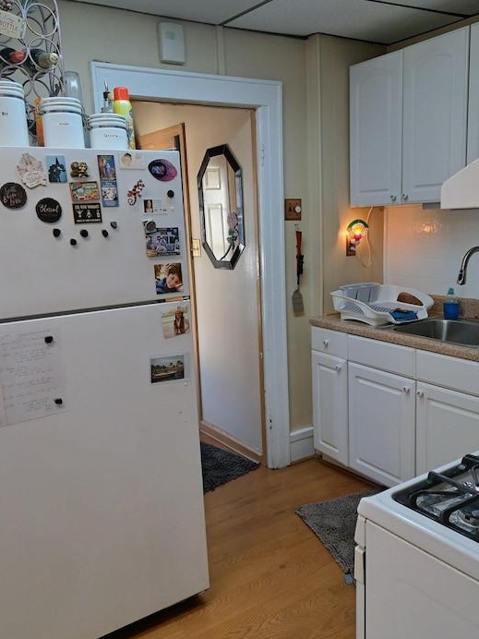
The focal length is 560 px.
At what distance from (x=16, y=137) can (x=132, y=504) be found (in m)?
1.31

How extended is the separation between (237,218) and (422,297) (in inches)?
45.7

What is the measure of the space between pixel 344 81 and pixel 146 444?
230 cm

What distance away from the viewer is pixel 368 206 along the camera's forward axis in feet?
10.6

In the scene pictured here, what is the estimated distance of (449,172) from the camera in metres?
2.69

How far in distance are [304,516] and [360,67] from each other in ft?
7.88

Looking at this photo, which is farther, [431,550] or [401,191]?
[401,191]

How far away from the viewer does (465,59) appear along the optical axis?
254 cm

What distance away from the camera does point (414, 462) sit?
2.69 meters

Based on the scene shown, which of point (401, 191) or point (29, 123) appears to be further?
point (401, 191)

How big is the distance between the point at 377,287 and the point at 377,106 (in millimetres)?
1006

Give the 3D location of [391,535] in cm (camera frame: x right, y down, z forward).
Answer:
(30, 42, 110)

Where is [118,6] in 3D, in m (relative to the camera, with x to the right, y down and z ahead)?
(-0.52, -1.36, 2.44)

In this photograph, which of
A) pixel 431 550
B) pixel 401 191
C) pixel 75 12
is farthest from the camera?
pixel 401 191

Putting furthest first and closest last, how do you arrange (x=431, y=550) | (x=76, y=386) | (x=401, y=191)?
(x=401, y=191)
(x=76, y=386)
(x=431, y=550)

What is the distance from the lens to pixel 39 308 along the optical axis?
1793 mm

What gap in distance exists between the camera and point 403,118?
9.40 ft

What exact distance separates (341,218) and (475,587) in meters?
2.55

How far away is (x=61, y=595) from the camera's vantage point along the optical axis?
6.33ft

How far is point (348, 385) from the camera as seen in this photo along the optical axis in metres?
3.03

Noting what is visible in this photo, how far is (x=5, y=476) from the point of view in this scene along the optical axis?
5.86 ft

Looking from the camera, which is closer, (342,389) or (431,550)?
(431,550)

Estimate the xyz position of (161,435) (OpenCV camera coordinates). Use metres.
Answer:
(-0.28, 0.42, 2.07)
